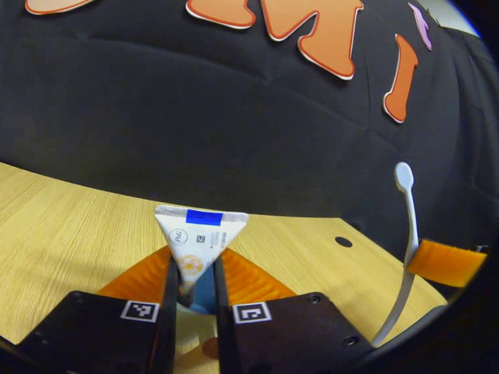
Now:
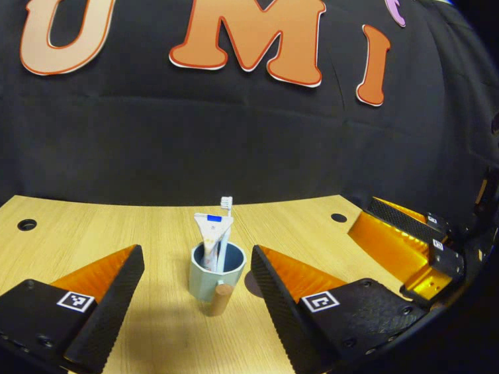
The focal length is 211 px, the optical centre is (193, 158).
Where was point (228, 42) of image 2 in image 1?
[259, 5]
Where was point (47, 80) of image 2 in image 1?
[40, 20]
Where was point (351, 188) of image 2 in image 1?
[353, 212]
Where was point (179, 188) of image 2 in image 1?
[156, 175]
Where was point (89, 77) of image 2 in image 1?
[85, 17]
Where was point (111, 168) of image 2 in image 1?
[77, 132]
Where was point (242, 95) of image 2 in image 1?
[265, 68]
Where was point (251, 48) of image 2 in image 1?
[283, 18]
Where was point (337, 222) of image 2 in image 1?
[343, 247]
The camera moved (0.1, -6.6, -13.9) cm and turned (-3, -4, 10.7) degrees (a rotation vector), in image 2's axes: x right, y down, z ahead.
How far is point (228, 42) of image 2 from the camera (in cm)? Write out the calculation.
In image 1: (259, 5)
Lens distortion: too large to triangulate
Depth ≈ 40.6 cm
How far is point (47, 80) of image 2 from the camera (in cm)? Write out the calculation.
In image 1: (40, 20)
Lens distortion: too large to triangulate
Depth ≈ 40.4 cm
